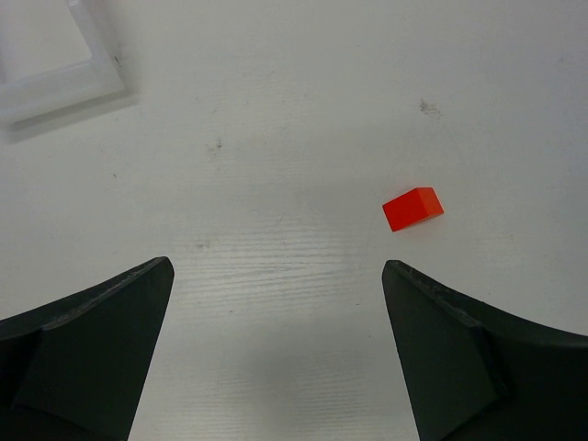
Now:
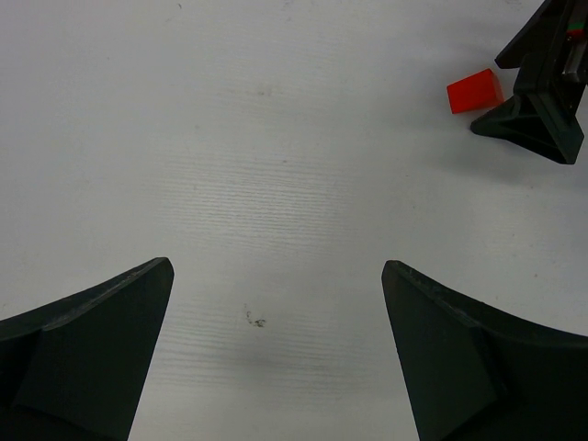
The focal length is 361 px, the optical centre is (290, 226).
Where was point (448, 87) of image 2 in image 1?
[384, 206]
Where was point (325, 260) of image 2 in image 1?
[286, 409]
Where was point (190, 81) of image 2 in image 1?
[131, 246]
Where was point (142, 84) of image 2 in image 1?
[86, 257]
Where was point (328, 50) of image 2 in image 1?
[259, 192]
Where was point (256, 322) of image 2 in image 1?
out of view
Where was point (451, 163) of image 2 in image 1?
hidden
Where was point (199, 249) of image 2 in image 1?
[157, 418]
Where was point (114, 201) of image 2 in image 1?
hidden
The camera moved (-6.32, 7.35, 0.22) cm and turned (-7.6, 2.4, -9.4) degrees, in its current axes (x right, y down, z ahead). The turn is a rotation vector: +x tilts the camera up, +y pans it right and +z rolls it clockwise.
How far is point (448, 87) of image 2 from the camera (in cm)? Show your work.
Same point in image 1: (384, 206)
Lens distortion: small
Without the rotation = (384, 206) rotated by (7.6, -2.4, 9.4) degrees = (375, 173)
Disparity in y = 173 - 87 = 86 px
Pixels from centre = 173 - 226 = -53 px
Depth = (focal length · move down - pixels from centre · move ahead) / disparity = (361 · 7.35 - (-53) · 0.22) / 86 = (2653.35 - (-11.66)) / 86 = 2665.01 / 86 = 31.0 cm
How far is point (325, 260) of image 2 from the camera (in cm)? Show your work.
Same point in image 1: (286, 409)
Lens distortion: small
Without the rotation = (286, 409) rotated by (7.6, -2.4, 9.4) degrees = (247, 349)
Disparity in y = 349 - 260 = 89 px
Pixels from centre = 349 - 226 = 123 px
Depth = (focal length · move down - pixels from centre · move ahead) / disparity = (361 · 7.35 - 123 · 0.22) / 89 = (2653.35 - 27.06) / 89 = 2626.29 / 89 = 29.5 cm
